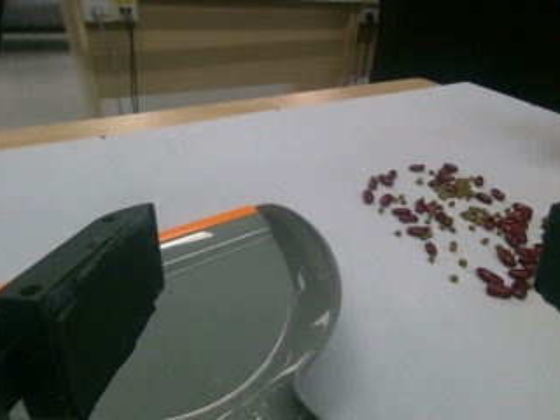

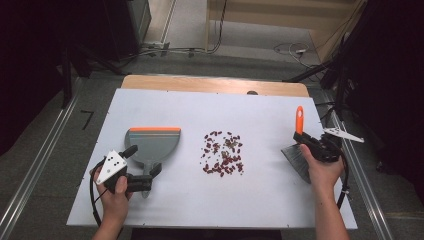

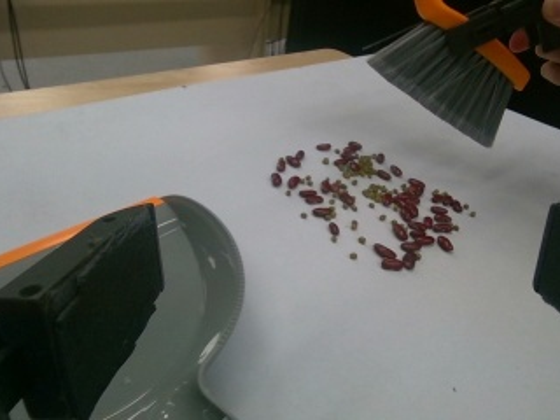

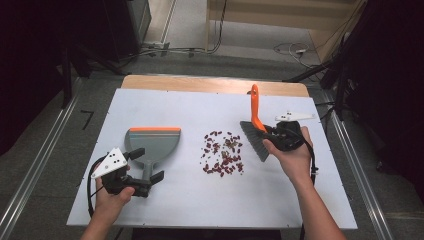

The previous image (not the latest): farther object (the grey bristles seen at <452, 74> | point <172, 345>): grey bristles seen at <452, 74>
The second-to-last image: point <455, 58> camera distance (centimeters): 31.4
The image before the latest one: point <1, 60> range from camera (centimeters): 127.6
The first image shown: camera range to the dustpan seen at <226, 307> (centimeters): 20.9
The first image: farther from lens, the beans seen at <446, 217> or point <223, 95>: point <223, 95>
